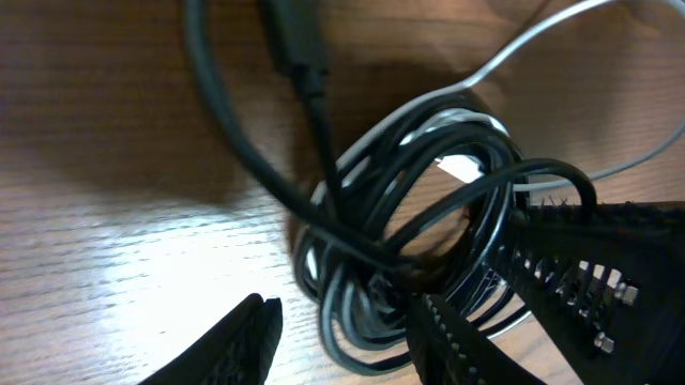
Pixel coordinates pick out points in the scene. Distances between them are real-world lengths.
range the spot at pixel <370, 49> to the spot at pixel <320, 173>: 4.5 centimeters
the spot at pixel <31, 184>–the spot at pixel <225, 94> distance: 5.5 centimeters
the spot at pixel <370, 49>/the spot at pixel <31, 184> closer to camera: the spot at pixel <31, 184>
